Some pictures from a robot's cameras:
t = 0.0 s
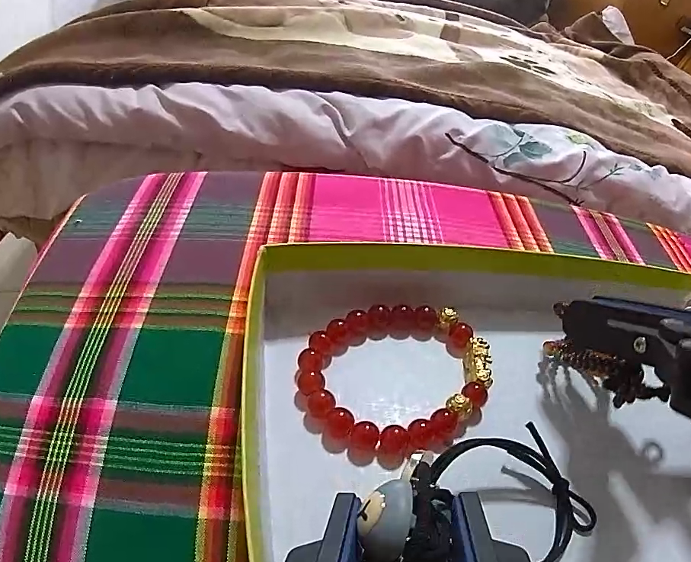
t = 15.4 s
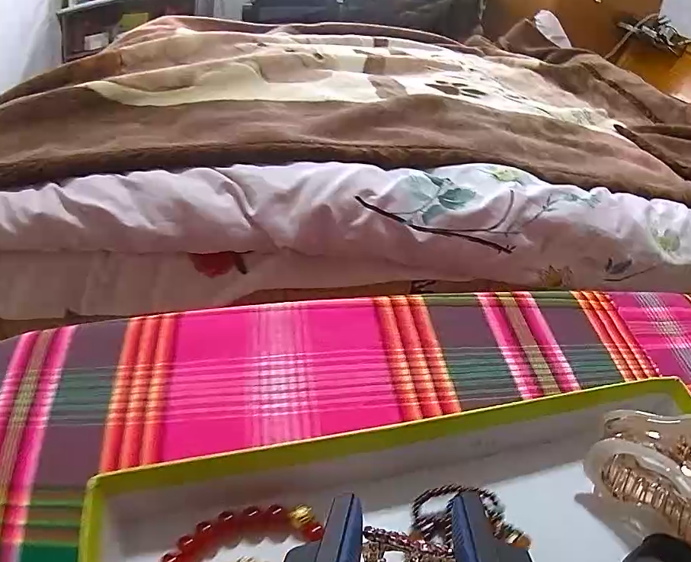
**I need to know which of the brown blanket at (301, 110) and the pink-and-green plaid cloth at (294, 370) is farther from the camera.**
the brown blanket

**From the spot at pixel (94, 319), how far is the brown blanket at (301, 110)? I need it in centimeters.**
42.8 centimetres

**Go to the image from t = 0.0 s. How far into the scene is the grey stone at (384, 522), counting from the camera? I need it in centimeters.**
10.0 centimetres

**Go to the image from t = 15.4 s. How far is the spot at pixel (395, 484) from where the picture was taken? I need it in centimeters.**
17.5 centimetres

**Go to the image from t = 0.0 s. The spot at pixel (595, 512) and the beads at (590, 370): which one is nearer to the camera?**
the spot at pixel (595, 512)

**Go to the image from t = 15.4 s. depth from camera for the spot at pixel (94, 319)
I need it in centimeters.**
52.0 centimetres

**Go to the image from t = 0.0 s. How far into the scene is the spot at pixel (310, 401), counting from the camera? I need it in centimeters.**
15.5 centimetres

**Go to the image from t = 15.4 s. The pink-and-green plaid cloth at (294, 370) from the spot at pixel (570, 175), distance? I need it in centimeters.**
59.8 centimetres

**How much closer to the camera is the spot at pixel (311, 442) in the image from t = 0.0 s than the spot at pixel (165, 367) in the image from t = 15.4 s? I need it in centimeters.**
7.7 centimetres

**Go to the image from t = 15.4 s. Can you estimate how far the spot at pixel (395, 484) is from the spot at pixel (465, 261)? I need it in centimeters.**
38.9 centimetres

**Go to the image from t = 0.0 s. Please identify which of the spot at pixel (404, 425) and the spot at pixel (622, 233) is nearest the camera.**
the spot at pixel (404, 425)

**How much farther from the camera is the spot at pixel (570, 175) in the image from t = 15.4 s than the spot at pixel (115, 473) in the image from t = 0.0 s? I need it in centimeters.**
51.9 centimetres

